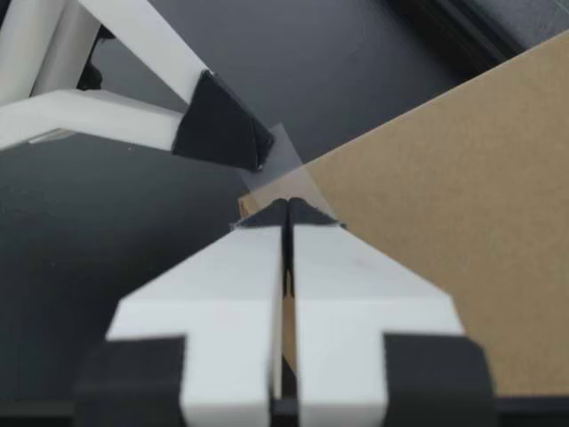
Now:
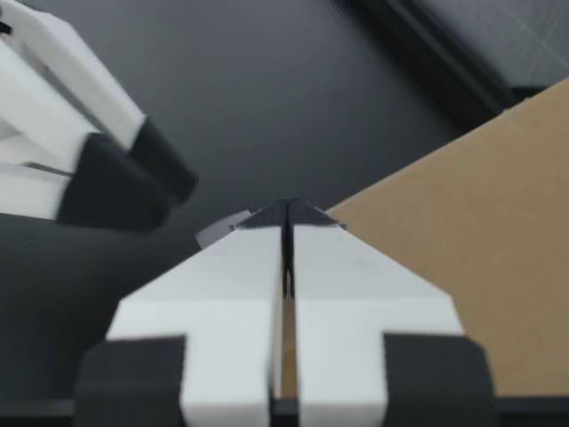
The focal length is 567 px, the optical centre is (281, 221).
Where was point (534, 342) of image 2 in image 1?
[559, 257]
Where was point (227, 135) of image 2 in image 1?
[247, 92]
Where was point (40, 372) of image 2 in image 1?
[66, 314]
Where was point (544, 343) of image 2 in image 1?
out of view
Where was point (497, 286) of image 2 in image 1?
[523, 206]
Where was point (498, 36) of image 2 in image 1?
out of view
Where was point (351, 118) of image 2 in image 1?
[370, 76]
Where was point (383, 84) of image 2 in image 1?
[401, 43]
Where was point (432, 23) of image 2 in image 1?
out of view
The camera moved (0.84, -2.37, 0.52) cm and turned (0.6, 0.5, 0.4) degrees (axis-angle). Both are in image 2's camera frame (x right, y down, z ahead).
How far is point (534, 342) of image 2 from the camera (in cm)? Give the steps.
In image 1: (559, 257)
Lens distortion: small
Without the rotation = (559, 257) rotated by (-0.6, -0.5, -0.4) degrees = (553, 261)
Disparity in y = 261 − 342 = -81 px
Pixels from centre = 261 − 221 = 40 px
Depth = (focal length × move down − pixels from centre × move ahead) ÷ disparity = (567 × (-2.37) − 40 × 0.52) ÷ (-81) = (-1343.79 − 20.8) ÷ (-81) = -1364.59 ÷ (-81) = 16.8 cm
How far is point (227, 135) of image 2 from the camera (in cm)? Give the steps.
In image 1: (247, 92)
Lens distortion: small
Without the rotation = (247, 92) rotated by (-0.6, -0.5, -0.4) degrees = (241, 98)
Disparity in y = 98 − 135 = -37 px
Pixels from centre = 98 − 221 = -123 px
Depth = (focal length × move down − pixels from centre × move ahead) ÷ disparity = (567 × (-2.37) − (-123) × 0.52) ÷ (-37) = (-1343.79 − (-63.96)) ÷ (-37) = -1279.83 ÷ (-37) = 34.6 cm
